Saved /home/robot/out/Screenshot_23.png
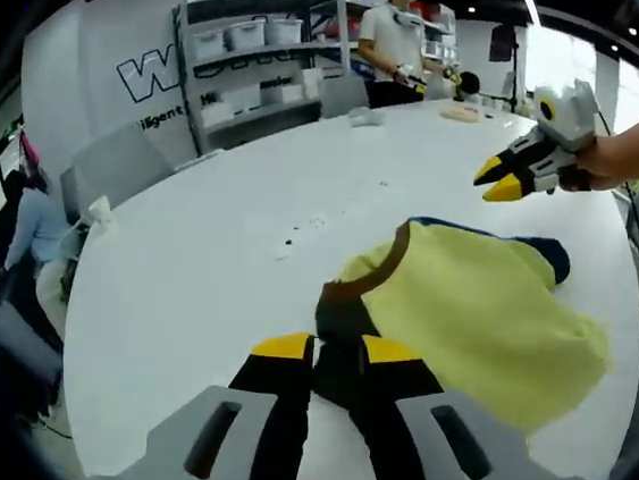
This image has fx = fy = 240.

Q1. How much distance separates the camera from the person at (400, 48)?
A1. about 100cm

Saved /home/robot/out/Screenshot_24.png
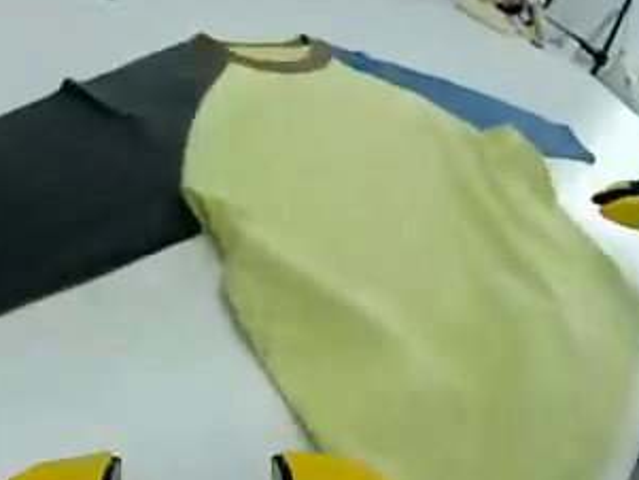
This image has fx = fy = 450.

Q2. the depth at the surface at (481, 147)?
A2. about 38cm

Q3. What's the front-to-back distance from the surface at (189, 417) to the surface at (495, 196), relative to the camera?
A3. about 19cm

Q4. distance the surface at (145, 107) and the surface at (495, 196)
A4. about 26cm

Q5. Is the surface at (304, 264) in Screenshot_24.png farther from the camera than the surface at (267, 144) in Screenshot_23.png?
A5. no

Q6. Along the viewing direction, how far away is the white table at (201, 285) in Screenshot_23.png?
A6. about 30cm

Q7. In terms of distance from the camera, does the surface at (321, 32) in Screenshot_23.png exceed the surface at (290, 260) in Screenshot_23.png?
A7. yes

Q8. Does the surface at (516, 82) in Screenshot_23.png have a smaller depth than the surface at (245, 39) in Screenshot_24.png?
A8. no

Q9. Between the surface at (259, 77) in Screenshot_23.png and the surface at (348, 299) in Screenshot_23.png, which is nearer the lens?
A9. the surface at (348, 299) in Screenshot_23.png

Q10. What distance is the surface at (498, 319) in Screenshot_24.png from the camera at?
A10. about 24cm

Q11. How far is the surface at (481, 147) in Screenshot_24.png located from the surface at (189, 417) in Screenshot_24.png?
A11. about 34cm

